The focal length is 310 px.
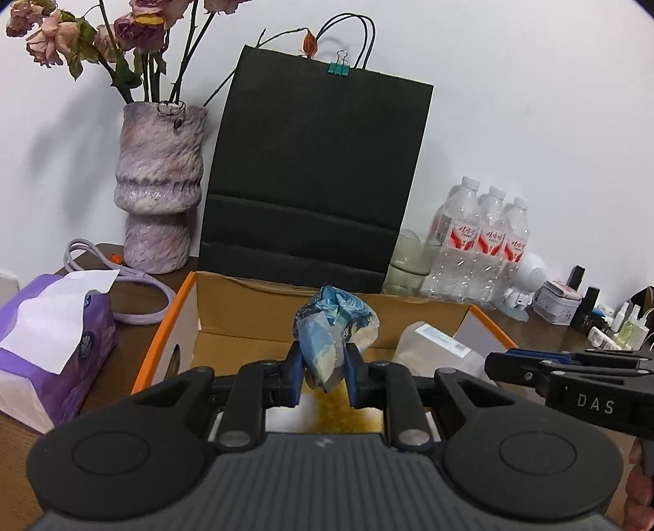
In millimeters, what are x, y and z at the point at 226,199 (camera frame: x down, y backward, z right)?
(-94, -358, -122)

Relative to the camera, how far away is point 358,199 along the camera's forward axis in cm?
37.2

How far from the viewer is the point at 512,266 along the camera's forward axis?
500mm

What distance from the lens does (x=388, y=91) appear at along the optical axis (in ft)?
1.061

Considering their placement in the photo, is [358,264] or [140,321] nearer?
[140,321]

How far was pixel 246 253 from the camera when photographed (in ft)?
1.268

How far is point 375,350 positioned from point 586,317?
0.583m

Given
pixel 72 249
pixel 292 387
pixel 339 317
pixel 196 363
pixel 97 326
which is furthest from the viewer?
pixel 72 249

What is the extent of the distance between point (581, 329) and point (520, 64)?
59.9 centimetres

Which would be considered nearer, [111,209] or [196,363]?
[196,363]

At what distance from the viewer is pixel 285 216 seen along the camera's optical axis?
0.376 metres

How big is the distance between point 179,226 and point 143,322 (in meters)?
0.162

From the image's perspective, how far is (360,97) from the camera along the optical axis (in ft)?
1.081

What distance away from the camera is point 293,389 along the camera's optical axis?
95 millimetres

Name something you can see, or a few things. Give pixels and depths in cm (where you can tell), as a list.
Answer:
- tissue pack (49,343)
- label (443,340): 27.0 cm
- black paper bag (319,172): 36.0 cm

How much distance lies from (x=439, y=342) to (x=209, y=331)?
232mm

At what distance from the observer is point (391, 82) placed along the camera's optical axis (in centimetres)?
31.9

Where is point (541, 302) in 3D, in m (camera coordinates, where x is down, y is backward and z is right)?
(0.064, -0.573, 0.498)
